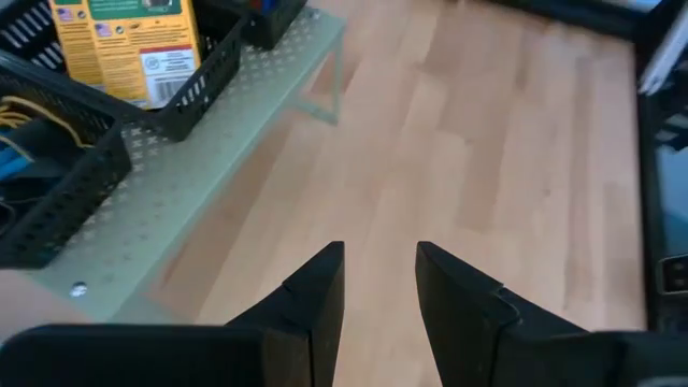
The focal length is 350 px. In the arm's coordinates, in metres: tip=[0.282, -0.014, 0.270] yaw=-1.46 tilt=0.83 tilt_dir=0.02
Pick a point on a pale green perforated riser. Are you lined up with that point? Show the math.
Pale green perforated riser: pixel (216, 161)
Where the gripper would land if lowered straight down: (331, 340)
Error right in the picture ≈ -0.097 m
Error up in the picture ≈ 0.111 m
Picture right, in the arm's axes = (cos(yaw), sin(yaw)) = (cos(-1.46), sin(-1.46)) = (0.111, -0.994)
Picture up, in the arm's axes = (-sin(yaw), cos(yaw)) = (0.994, 0.111)
Move = error right × picture right + error up × picture up = -0.097 × (0.111, -0.994) + 0.111 × (0.994, 0.111) = (0.100, 0.109) m
Target = tip + move = (0.282, -0.014) + (0.100, 0.109) = (0.382, 0.095) m
Length of the move = √(0.100² + 0.109²) = 0.148 m
Lined up (within 0.02 m)? 0.148 ≥ 0.02, so no
